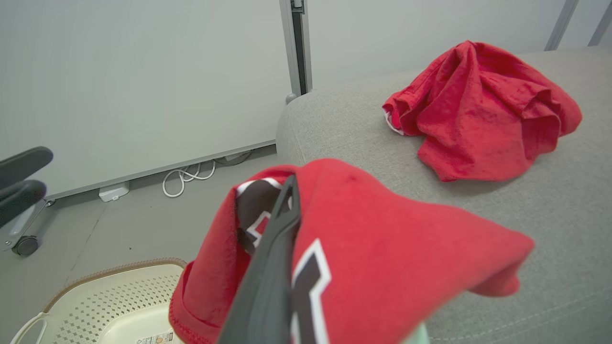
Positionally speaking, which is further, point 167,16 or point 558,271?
point 167,16

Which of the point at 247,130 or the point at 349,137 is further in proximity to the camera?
the point at 247,130

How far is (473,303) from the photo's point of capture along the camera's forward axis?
18.1 cm

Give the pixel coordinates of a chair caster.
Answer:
(24, 245)

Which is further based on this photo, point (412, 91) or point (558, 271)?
point (412, 91)

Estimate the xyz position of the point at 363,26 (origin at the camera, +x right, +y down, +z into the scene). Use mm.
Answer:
(184, -449, 707)

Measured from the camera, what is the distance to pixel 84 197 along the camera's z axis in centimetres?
86.9

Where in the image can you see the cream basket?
[96, 305]

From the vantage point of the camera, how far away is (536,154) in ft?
0.78

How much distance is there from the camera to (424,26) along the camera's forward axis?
75.2 centimetres

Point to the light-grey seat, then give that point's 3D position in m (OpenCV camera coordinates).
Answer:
[344,124], at (0.067, -0.075, 0.374)

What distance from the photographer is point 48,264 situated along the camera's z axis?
654 millimetres

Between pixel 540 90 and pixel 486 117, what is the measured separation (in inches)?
2.03

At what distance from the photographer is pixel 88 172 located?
765 mm

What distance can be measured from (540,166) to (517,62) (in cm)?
12.1

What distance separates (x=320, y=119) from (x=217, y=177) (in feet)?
1.96

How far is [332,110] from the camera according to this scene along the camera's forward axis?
42.2cm

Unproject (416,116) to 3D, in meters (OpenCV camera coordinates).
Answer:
(0.144, -0.070, 0.295)

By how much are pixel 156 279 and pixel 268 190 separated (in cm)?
52.5

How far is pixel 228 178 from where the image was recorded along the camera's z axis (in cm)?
86.3
